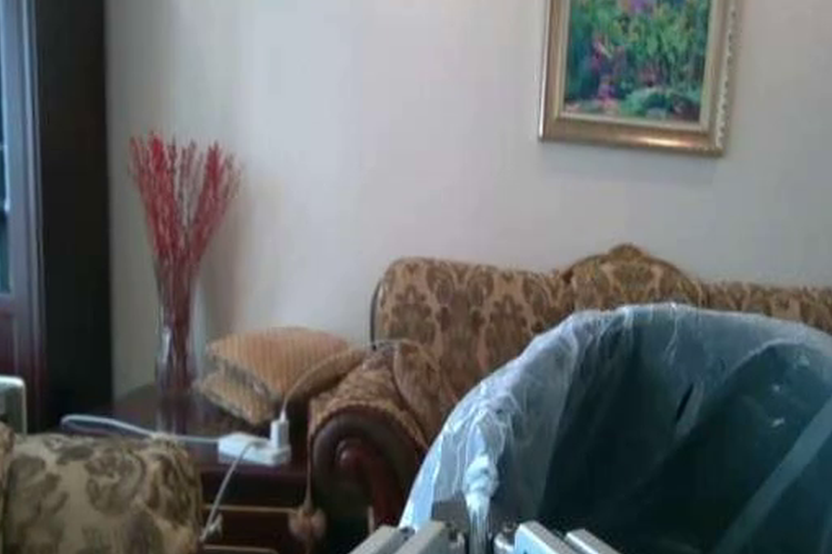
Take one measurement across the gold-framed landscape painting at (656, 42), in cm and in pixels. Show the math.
True size ≈ 82.2 cm
Edge pixels: (547, 32), (735, 50)
Size in pixels = √((735 - 547)² + (50 - 32)²) = 189 px
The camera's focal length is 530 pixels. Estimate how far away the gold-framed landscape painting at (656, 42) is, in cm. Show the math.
Distance = focal length × true size / size in pixels = 530 × 82.2 / 189 = 230.5 cm
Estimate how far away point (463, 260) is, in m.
2.326
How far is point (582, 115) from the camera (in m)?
2.302
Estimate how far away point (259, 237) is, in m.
2.278
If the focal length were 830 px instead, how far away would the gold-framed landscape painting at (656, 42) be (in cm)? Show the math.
Distance = focal length × true size / size in pixels = 830 × 82.2 / 189 = 361.0 cm
